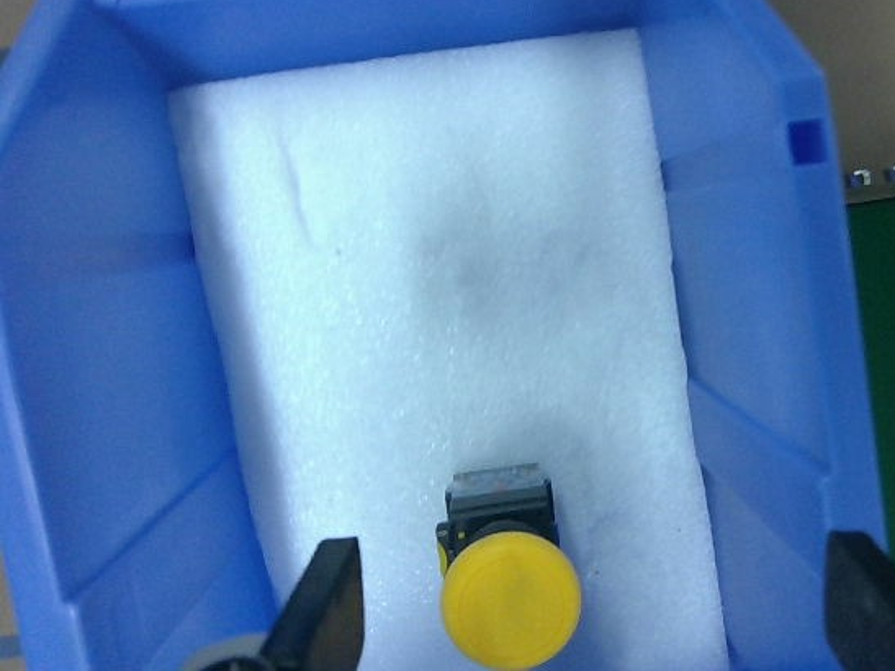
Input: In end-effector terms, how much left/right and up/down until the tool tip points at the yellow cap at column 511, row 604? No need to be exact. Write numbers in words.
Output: left two centimetres, down four centimetres
